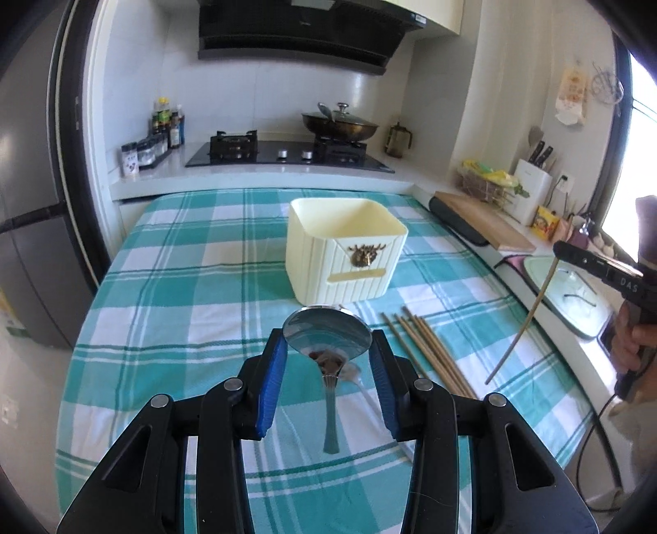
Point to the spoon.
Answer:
[327,341]

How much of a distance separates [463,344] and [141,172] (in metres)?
0.975

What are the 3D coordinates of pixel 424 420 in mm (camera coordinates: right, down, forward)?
(29, 44, 61)

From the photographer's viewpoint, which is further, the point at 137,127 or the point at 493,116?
the point at 493,116

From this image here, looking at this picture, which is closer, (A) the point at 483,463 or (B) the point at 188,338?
(A) the point at 483,463

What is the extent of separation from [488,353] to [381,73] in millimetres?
1250

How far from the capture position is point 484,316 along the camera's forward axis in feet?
1.371

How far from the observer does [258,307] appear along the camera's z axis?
1.196 ft

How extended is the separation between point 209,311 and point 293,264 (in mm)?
148

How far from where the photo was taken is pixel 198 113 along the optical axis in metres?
0.921

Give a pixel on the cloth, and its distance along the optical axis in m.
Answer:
[185,287], 0.368 m

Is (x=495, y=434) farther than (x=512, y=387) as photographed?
No

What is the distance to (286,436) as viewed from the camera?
227mm

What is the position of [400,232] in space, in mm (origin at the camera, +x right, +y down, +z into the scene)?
(114, -61, 377)

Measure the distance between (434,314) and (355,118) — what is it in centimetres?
83.0

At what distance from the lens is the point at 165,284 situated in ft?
1.195

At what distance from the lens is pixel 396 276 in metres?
0.477

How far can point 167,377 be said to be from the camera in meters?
0.247

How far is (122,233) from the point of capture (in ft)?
2.052

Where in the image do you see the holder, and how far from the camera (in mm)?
[345,250], 326 mm
